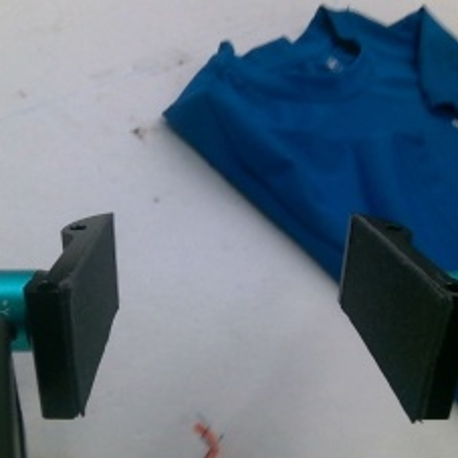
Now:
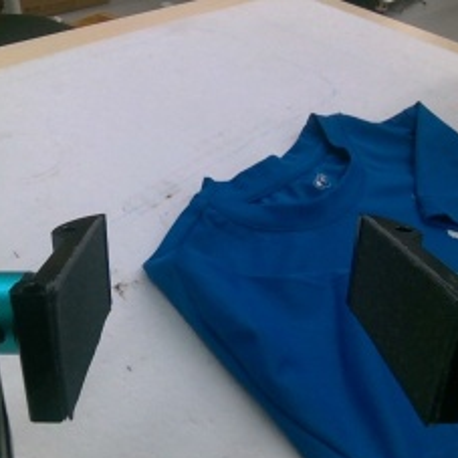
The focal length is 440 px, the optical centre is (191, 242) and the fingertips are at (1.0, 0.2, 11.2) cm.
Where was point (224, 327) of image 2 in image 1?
[257, 160]
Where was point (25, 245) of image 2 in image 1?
[32, 86]
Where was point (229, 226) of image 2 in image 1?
[247, 90]
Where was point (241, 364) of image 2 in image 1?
[273, 195]
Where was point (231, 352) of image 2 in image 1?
[262, 185]
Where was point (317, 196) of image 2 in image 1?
[331, 74]
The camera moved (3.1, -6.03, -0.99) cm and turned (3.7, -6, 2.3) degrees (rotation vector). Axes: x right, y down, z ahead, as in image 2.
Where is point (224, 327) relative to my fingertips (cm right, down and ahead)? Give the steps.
Match in image 1: (257, 160)
Lens distortion: small
Corrected for the turn = (257, 160) rotated by (-3.7, 6, -2.3) degrees = (301, 184)
Shift in y = 184 - 327 = -143 px
Pixels from centre = 184 - 242 = -58 px
Depth = (focal length · move down - pixels from centre · move ahead) / shift = (440 · (-6.03) - (-58) · (-0.99)) / (-143) = (-2653.2 - 57.42) / (-143) = -2710.62 / (-143) = 19.0 cm
Right of the camera = (x - centre x) · depth / focal length = (224 - 191) · 19.0 / 440 = 1.4 cm
Down from the camera = (y - centre y) · depth / focal length = (327 - 242) · 19.0 / 440 = 3.7 cm
From the fingertips = (right, down, depth) - fingertips = (1.4, 3.7, 19.0) - (1.0, 0.2, 11.2) = (0.4, 3.5, 7.8) cm
Between the fingers? no
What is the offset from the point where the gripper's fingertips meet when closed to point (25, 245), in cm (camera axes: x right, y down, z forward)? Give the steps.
Match in image 1: (32, 86)
Lens distortion: small
Corrected for the turn = (32, 86) rotated by (-3.7, 6, -2.3) degrees = (80, 127)
Shift in y = 127 - 245 = -118 px
Pixels from centre = 127 - 242 = -115 px
Depth = (focal length · move down - pixels from centre · move ahead) / shift = (440 · (-6.03) - (-115) · (-0.99)) / (-118) = (-2653.2 - 113.85) / (-118) = -2767.05 / (-118) = 23.4 cm
Right of the camera = (x - centre x) · depth / focal length = (25 - 191) · 23.4 / 440 = -8.8 cm
Down from the camera = (y - centre y) · depth / focal length = (245 - 242) · 23.4 / 440 = 0.2 cm
From the fingertips = (right, down, depth) - fingertips = (-8.8, 0.2, 23.4) - (1.0, 0.2, 11.2) = (-9.8, 0.0, 12.2) cm
Between the fingers? no
